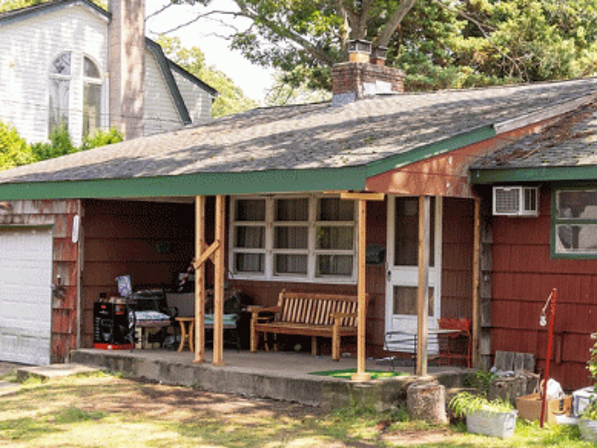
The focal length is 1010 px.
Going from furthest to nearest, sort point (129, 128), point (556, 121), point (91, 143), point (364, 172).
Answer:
1. point (129, 128)
2. point (91, 143)
3. point (556, 121)
4. point (364, 172)

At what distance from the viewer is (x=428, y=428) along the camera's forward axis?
32.1 ft

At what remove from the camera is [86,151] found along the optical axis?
17990 millimetres

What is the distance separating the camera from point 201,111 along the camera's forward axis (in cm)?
2886

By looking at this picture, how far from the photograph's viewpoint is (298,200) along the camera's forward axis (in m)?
14.2

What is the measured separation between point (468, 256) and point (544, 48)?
15662mm

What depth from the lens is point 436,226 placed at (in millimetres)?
12159

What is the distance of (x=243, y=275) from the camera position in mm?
14962

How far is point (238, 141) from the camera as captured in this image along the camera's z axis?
14.6m

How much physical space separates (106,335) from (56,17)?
42.3ft

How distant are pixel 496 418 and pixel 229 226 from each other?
22.4 ft

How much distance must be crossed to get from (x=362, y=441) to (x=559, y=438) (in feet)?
5.97

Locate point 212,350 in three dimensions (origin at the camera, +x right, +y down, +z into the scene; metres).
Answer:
(-1.09, 1.69, 13.86)

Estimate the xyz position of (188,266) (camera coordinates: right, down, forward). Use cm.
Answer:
(-159, 65, 1581)

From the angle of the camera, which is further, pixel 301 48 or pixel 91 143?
pixel 301 48

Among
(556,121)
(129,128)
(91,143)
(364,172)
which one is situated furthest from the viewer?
(129,128)

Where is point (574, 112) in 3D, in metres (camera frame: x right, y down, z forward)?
(3.44, -1.40, 12.36)

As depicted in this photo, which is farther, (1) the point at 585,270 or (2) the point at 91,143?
(2) the point at 91,143

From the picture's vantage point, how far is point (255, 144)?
13857 millimetres

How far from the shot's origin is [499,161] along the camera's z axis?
37.1ft

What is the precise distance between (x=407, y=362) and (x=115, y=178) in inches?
173

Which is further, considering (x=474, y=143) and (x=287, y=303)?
(x=287, y=303)

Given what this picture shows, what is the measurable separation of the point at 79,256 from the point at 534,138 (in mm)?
6593
